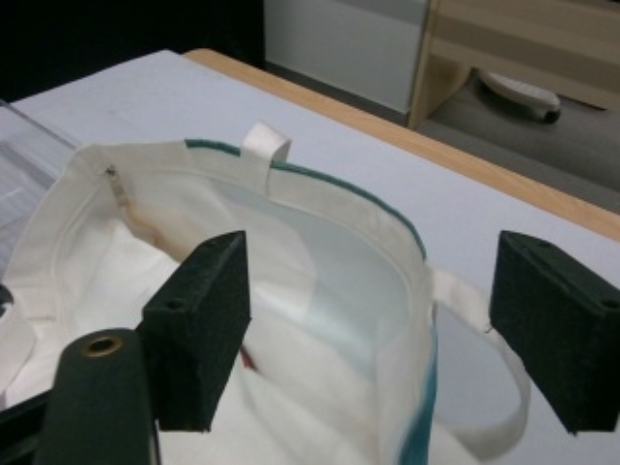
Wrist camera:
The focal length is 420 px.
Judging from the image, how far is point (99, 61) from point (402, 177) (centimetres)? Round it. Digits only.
115

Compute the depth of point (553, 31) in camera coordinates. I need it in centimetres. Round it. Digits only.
122

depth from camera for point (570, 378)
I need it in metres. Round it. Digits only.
0.07

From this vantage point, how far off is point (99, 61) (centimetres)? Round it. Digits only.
127

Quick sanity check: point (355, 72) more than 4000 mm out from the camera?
No.

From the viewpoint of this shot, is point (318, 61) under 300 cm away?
Yes.

